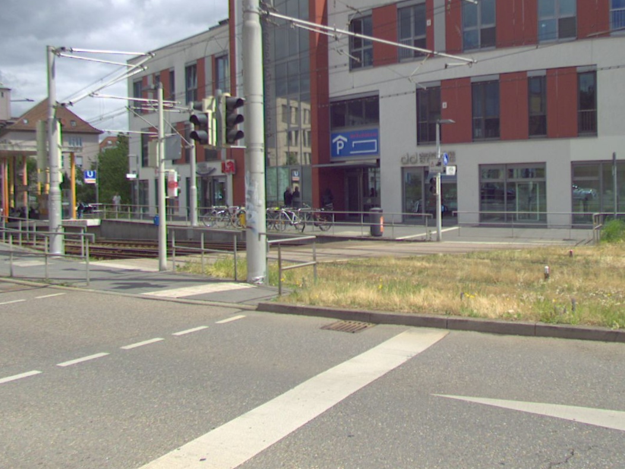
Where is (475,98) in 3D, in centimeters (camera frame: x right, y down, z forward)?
(738, -594, 2590)

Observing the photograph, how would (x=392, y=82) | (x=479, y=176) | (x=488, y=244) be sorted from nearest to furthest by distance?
(x=488, y=244) → (x=479, y=176) → (x=392, y=82)

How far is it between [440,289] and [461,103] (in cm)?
1928

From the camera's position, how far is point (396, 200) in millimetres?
28815

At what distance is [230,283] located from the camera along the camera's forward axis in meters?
11.3

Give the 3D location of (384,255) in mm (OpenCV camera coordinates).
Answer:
(1976, 556, 15944)

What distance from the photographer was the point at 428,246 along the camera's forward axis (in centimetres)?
1856

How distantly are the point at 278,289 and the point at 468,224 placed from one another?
17942mm

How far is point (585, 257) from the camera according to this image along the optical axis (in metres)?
13.2

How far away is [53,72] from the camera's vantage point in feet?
58.3

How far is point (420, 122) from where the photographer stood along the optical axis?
27765 mm

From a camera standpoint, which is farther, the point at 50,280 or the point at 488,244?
the point at 488,244

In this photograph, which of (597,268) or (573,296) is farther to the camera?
(597,268)

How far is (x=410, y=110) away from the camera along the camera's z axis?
27.9 m

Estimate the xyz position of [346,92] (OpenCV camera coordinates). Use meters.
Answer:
(1.79, -7.21, 30.57)

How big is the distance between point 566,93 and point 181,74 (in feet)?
91.6

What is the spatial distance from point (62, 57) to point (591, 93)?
19.8 metres

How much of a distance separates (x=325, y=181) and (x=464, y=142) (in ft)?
27.1

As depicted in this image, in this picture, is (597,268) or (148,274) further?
(148,274)

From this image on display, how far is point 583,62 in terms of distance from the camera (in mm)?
23373

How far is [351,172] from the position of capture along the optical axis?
108 feet

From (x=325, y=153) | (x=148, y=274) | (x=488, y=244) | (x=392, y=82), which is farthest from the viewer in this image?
(x=325, y=153)

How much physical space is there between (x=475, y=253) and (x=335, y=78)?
1843 centimetres
